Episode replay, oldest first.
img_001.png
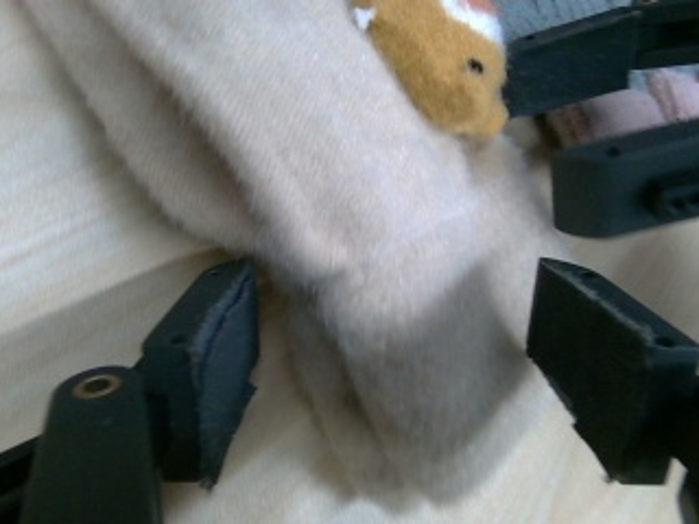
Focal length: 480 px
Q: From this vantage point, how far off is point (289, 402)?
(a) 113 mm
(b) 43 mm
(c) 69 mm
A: a
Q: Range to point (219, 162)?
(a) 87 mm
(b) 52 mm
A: a
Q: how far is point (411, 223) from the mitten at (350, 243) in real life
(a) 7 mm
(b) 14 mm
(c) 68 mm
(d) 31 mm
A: d
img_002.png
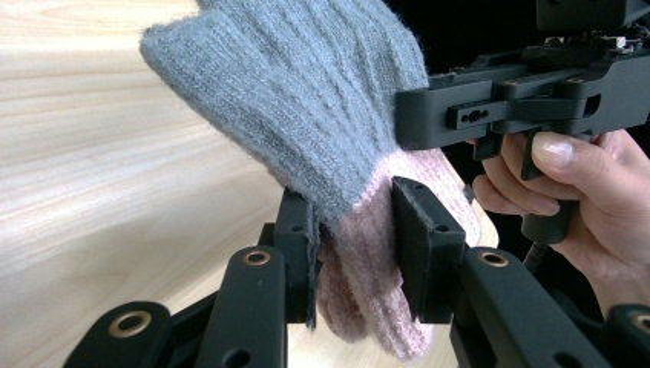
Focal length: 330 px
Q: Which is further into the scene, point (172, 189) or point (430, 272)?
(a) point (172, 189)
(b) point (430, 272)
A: a
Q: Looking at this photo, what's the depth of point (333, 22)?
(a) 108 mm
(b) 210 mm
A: a
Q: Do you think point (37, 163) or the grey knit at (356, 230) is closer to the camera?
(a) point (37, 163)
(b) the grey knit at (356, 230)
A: b
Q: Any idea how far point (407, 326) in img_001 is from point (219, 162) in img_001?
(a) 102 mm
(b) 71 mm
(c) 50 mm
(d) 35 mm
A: c
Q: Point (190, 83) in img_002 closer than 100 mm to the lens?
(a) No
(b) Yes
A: b
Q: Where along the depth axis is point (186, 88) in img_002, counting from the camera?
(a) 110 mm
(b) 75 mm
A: b
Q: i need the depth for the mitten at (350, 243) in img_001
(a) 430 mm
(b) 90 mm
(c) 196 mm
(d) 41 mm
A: b
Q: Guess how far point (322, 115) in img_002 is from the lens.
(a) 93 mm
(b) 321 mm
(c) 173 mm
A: a
